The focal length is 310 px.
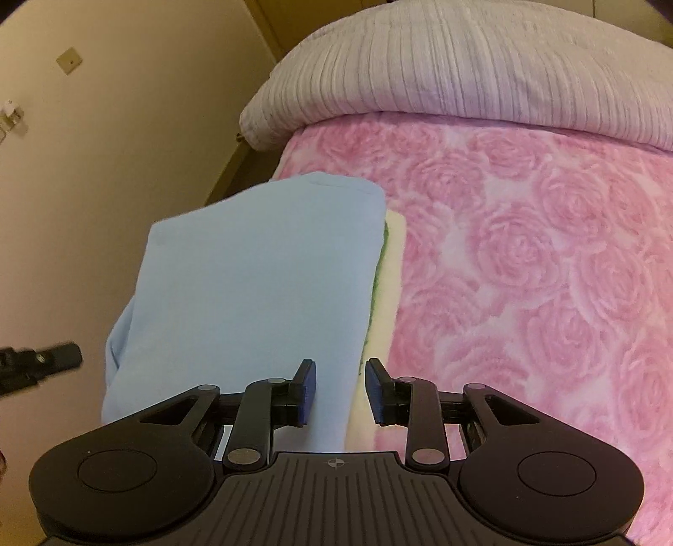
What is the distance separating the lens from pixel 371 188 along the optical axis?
27.8cm

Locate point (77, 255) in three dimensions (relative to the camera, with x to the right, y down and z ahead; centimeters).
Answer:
(-86.0, -12.8, 79.5)

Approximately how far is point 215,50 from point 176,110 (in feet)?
1.50

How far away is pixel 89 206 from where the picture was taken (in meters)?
0.81

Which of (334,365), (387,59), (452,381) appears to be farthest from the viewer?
(387,59)

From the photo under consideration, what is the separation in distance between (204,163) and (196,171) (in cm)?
6.2

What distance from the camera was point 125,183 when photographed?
93.5 centimetres

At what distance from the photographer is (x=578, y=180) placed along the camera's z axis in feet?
1.10

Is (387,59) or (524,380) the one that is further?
(387,59)

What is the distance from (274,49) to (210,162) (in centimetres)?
95.6

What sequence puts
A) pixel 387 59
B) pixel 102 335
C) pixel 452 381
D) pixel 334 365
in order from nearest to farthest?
pixel 334 365
pixel 452 381
pixel 387 59
pixel 102 335

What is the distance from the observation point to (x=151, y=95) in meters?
0.93

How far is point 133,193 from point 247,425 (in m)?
1.24

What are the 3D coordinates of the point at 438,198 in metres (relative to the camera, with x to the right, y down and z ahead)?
(0.140, -0.127, 0.392)

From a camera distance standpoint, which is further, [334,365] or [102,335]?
[102,335]

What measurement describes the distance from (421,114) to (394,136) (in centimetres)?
8.0

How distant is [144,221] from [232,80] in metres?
0.91

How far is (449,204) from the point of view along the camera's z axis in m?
0.38

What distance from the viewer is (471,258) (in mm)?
341

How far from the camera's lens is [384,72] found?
16.27 inches

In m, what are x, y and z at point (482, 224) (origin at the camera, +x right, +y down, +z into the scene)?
(0.185, -0.087, 0.357)

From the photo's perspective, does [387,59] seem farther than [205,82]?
No

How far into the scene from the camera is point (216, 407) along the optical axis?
0.09 metres
